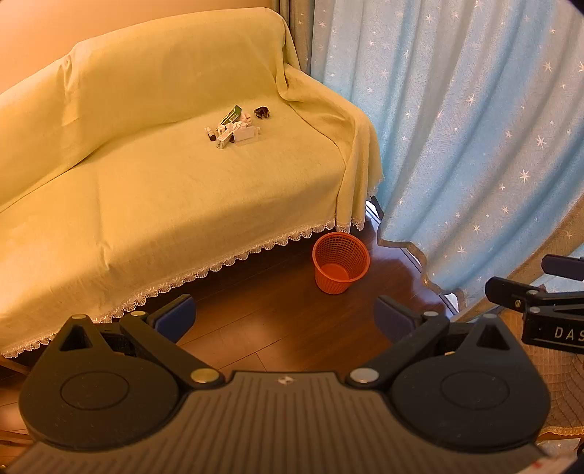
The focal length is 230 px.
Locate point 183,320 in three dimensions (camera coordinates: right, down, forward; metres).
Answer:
(-0.059, 0.044, 0.109)

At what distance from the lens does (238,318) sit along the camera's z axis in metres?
0.984

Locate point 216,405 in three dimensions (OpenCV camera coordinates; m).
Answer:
(-0.019, 0.043, 0.046)

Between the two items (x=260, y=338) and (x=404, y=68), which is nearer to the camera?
(x=404, y=68)

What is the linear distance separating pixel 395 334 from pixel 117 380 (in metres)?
0.119

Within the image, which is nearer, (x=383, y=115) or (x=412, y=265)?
(x=383, y=115)

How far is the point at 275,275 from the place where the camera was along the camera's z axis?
111.1cm

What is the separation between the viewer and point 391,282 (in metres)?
1.133

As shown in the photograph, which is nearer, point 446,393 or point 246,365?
point 446,393

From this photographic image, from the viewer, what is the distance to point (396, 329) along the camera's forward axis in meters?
0.102

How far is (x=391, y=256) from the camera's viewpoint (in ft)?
4.015

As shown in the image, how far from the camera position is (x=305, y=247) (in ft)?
3.910

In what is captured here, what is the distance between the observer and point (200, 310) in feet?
3.228

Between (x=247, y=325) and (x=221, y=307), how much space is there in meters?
0.145

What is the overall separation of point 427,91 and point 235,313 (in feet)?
3.833

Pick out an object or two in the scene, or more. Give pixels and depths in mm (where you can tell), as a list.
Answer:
- sofa (164, 190)
- orange mesh basket (340, 263)
- green packet (231, 115)
- dark wooden floor (285, 328): 976 mm

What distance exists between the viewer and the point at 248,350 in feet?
2.975

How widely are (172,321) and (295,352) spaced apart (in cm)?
93.7
